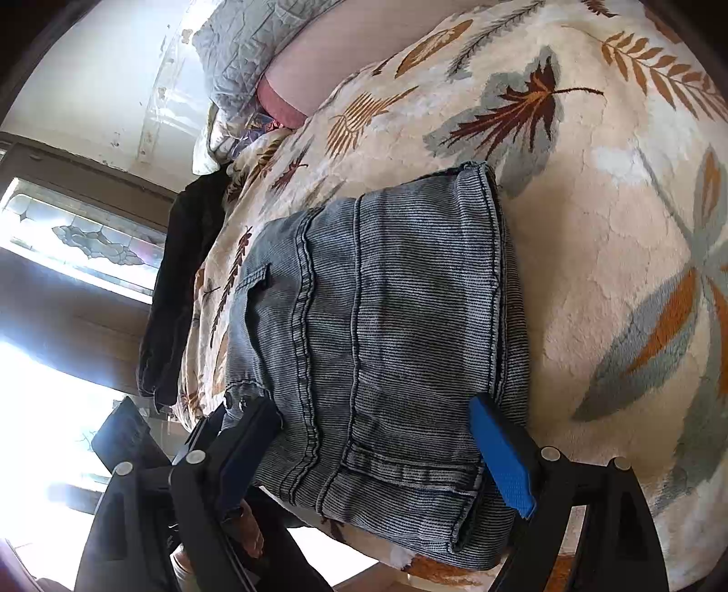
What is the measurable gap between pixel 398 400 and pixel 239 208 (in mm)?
574

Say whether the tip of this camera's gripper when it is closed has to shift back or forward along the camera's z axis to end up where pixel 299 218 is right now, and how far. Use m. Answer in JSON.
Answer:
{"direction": "forward", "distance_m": 0.050}

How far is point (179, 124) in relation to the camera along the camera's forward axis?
80.5 centimetres

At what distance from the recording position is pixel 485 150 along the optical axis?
0.486 feet

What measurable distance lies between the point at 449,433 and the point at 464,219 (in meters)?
0.09

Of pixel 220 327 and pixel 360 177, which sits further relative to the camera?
pixel 220 327

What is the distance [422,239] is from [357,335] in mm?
54

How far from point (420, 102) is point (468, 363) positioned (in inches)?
10.19

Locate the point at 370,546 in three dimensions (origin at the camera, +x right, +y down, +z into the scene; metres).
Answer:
(0.001, 0.145, 0.137)

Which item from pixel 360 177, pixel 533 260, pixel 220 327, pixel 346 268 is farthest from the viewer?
pixel 220 327

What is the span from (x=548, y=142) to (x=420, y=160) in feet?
0.34

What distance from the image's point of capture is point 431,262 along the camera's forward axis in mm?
119

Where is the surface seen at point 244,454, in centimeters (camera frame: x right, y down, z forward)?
(-4.0, 4.3, 7.7)

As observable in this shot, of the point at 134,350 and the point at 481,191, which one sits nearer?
the point at 481,191

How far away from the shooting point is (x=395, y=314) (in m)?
0.12

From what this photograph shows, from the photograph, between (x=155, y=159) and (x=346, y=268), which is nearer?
(x=346, y=268)

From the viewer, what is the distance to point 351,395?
0.13 m

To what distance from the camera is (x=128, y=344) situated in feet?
2.88

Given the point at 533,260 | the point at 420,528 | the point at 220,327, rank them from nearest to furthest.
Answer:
1. the point at 420,528
2. the point at 533,260
3. the point at 220,327

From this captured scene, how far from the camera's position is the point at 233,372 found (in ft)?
0.67

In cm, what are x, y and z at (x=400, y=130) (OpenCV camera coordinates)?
(3.0, -17.9, 21.9)

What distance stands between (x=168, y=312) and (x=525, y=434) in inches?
30.67

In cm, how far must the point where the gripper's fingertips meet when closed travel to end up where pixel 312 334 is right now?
4.6

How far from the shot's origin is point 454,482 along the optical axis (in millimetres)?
97

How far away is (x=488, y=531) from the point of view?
81 millimetres

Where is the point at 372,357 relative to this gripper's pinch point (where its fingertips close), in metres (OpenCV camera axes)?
(0.001, -0.020, -0.002)

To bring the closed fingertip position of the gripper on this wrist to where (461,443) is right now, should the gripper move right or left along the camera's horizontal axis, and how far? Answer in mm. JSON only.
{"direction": "right", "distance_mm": 37}
